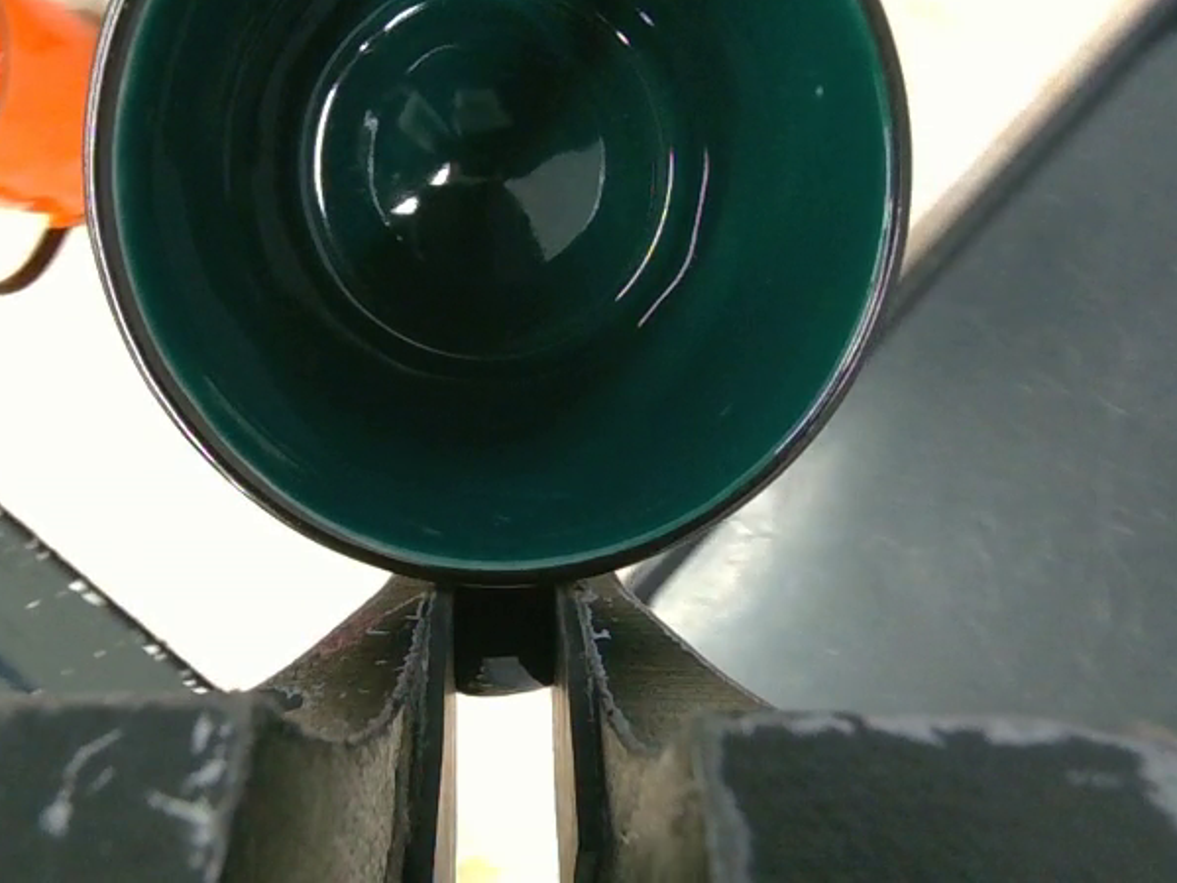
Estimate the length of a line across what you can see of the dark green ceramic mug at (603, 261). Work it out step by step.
Actual span: about 8.9 cm
Edge pixels: (101, 261), (896, 261)
Span in pixels = 896 - 101 = 795 px
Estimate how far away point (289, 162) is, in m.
0.13
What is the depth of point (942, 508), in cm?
33.0
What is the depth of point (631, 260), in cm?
14.5
